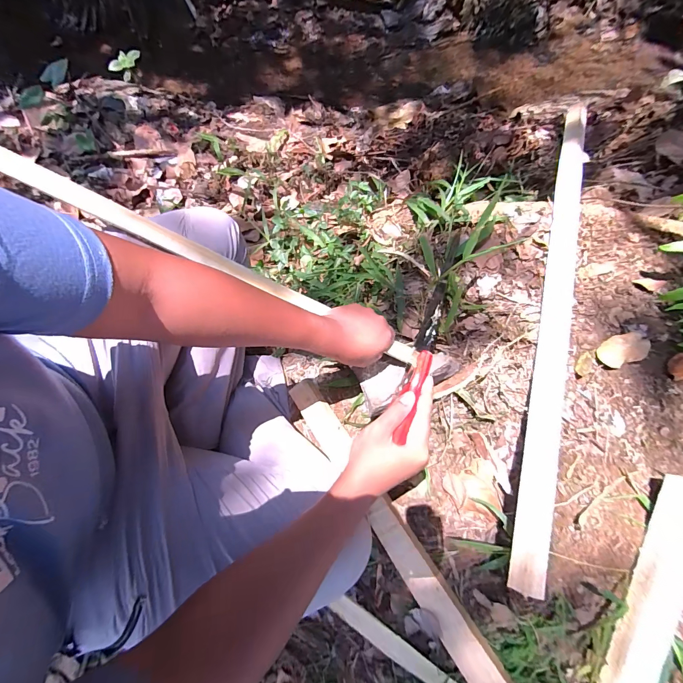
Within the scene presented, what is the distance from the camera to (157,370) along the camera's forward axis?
479mm

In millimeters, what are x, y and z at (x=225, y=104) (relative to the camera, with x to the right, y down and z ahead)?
(-516, -1056, 1487)

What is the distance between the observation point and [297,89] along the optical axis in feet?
5.171

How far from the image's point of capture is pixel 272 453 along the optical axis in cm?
53.9

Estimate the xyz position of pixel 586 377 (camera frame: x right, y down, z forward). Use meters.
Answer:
(0.395, 0.058, 0.536)

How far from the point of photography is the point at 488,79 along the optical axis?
5.022 ft

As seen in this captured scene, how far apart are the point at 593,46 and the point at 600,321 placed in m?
1.904

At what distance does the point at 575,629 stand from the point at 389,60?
2.119 m

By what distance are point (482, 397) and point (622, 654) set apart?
0.400 metres

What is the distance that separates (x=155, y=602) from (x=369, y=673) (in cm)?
44.7

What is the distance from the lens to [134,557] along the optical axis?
392 mm

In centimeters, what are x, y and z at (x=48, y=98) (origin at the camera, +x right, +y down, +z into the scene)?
(-109.2, -90.4, 124.4)

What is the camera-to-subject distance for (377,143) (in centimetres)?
121.1

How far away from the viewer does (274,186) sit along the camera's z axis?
1196 mm

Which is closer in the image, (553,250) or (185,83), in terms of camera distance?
(553,250)

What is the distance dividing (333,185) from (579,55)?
1.479 metres

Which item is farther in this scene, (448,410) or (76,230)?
(448,410)

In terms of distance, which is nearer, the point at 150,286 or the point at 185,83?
the point at 150,286

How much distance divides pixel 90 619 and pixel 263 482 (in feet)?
0.752

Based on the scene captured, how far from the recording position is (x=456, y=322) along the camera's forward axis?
60.8 cm

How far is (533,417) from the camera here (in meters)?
0.527

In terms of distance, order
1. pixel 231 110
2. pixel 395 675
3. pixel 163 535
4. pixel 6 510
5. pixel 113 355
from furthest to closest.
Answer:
pixel 231 110 → pixel 395 675 → pixel 113 355 → pixel 163 535 → pixel 6 510

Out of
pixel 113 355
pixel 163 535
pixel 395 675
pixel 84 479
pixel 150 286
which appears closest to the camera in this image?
pixel 150 286
